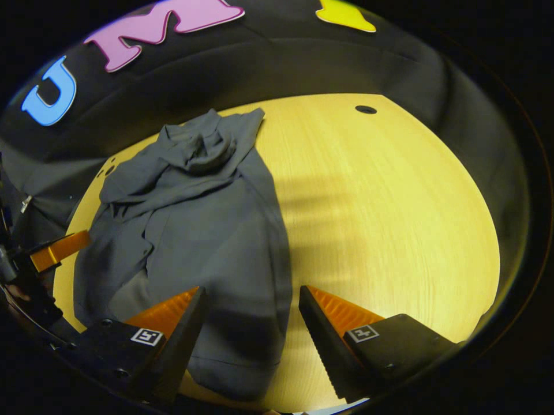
> depth from camera for the counter at [384, 207]
(in millimeters) A rough figure will do. Write numbers in words.
two hundred three millimetres
> Point [99, 282] — depth in millimeters? A rough figure will do. Write numbers in words.
one hundred eighty-four millimetres
> please estimate depth for point [130, 324]
(in millimeters) A rough figure will do. Write numbers in words.
fifty-nine millimetres
> How far off is point [313, 104] from whoever took this picture in millimeters? A rough figure will do. Write numbers in words.
four hundred millimetres
> What is the distance between the camera and point [130, 196] in millimeters? A rough figure will do. Write numbers in words.
two hundred sixty-six millimetres
> Range to point [187, 267] in millimeters? A rough figure will do. Write numbers in words.
one hundred ninety millimetres
> Do you think point [365, 216] or point [179, 199] is closer to the camera?
point [365, 216]
